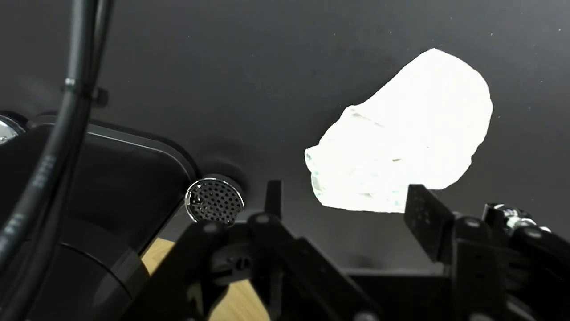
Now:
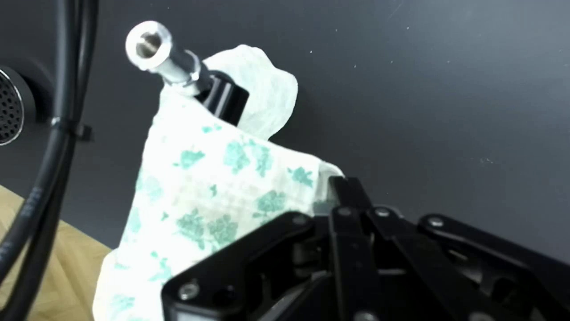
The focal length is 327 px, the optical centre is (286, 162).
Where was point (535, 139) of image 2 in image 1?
out of view
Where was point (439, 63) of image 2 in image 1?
out of view
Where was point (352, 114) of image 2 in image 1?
[499, 150]
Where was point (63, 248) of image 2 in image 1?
hidden
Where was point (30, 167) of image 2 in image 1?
hidden
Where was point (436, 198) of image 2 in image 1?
out of view
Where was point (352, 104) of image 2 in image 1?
[498, 143]
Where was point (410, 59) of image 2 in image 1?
[546, 103]
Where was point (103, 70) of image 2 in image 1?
[290, 159]
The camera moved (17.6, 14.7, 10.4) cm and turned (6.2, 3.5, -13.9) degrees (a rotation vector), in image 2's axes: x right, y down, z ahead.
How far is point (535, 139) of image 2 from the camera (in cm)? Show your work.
Match in image 1: out of view, so can't triangulate
Depth ≈ 32.3 cm
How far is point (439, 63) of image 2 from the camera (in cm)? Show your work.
Match in image 1: out of view, so can't triangulate
Depth ≈ 31.5 cm
